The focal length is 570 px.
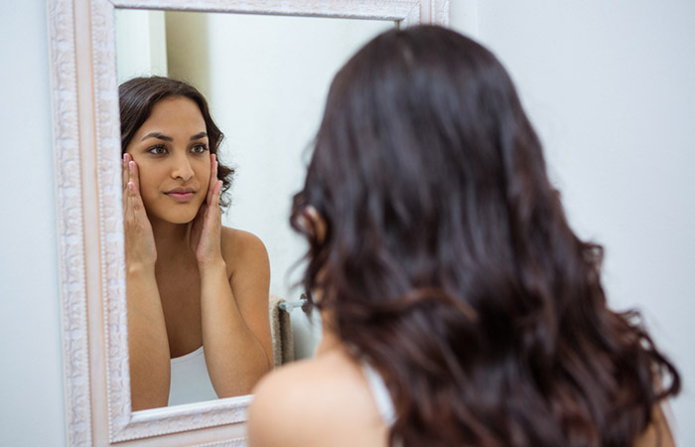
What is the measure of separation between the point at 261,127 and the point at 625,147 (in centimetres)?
69

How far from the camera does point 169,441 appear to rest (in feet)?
2.96

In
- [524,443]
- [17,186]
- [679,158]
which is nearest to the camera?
[524,443]

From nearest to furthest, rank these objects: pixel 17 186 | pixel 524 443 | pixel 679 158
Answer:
pixel 524 443 < pixel 17 186 < pixel 679 158

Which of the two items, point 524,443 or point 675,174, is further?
point 675,174

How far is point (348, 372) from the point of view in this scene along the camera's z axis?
0.49m

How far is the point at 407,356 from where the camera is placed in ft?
1.53

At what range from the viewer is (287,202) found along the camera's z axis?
970 millimetres

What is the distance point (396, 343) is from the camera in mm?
473

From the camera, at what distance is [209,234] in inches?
37.0

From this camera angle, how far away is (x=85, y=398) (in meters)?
0.85

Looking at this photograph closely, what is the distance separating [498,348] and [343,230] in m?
0.17

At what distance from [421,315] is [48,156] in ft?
2.14

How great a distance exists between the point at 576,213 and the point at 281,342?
622 mm

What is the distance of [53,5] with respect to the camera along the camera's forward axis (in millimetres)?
820

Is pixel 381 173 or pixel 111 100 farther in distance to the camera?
pixel 111 100

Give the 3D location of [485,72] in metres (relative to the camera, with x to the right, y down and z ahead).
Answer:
(0.12, -0.14, 0.51)

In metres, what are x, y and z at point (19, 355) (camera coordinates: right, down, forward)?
(-0.49, 0.20, 0.85)

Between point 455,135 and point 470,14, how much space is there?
0.71m

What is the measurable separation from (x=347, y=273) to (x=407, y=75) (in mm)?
180

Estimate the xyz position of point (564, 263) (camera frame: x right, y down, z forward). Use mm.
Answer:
(197, 37, 521)

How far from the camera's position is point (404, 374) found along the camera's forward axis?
47 cm

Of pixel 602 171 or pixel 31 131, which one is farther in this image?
pixel 602 171
